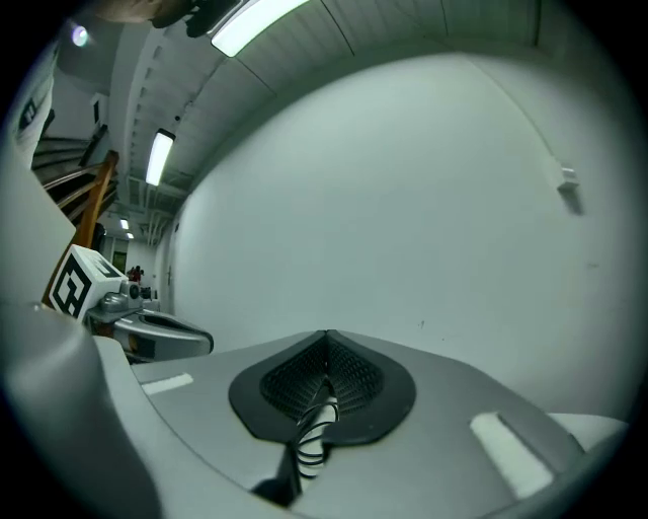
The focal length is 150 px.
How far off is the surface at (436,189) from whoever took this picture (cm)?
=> 33.3 centimetres
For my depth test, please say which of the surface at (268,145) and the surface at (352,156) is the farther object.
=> The surface at (268,145)
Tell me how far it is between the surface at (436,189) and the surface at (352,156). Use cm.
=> 29.5 centimetres
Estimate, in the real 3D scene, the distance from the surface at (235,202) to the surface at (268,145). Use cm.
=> 40.2 centimetres
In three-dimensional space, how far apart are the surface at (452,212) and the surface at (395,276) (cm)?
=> 21.9 centimetres
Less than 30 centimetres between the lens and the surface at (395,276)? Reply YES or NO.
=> NO
